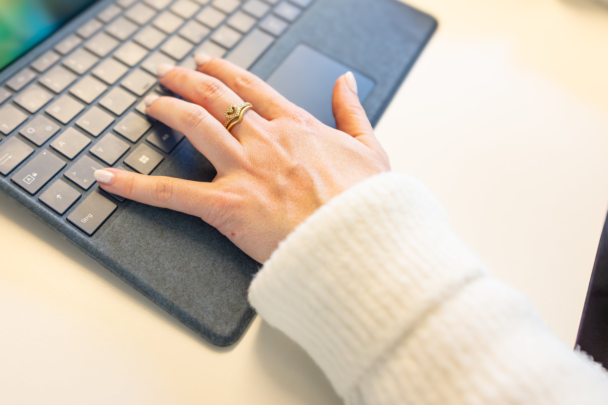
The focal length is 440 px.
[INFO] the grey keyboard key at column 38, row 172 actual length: 0.026 m
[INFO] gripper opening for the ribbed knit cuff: 0.086 m
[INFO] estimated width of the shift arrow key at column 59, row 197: 0.018 m
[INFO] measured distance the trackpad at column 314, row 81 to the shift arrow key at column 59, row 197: 0.172 m
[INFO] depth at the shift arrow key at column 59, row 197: 0.227 m
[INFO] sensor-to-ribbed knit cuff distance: 0.187 m
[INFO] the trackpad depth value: 0.299 m
